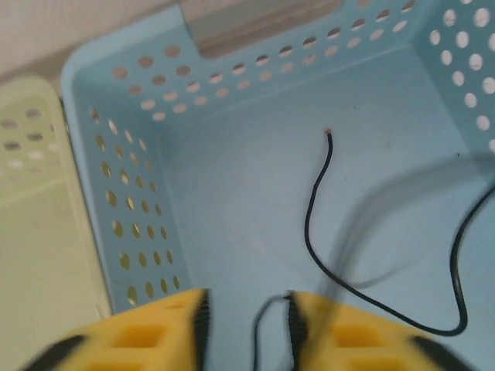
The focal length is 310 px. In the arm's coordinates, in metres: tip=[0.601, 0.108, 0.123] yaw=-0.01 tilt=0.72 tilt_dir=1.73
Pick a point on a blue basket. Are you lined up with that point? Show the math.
Blue basket: pixel (233, 193)
Spot straight below the gripper: (273, 285)
Gap right in the image ≈ -0.025 m
Gap up in the image ≈ 0.058 m
Image right, in the arm's axes = (cos(yaw), sin(yaw)) = (cos(-0.01), sin(-0.01)) = (1.000, -0.010)
Image up, in the arm's axes = (-sin(yaw), cos(yaw)) = (0.010, 1.000)
Move = gap right · image right + gap up · image up = -0.025 · (1.000, -0.010) + 0.058 · (0.010, 1.000) = (-0.024, 0.058) m
New position = tip + move = (0.601, 0.108) + (-0.024, 0.058) = (0.577, 0.166) m
Distance to move = √((-0.024)² + 0.058²) = 0.063 m
Lined up (within 0.02 m)? 0.063 ≥ 0.02, so no
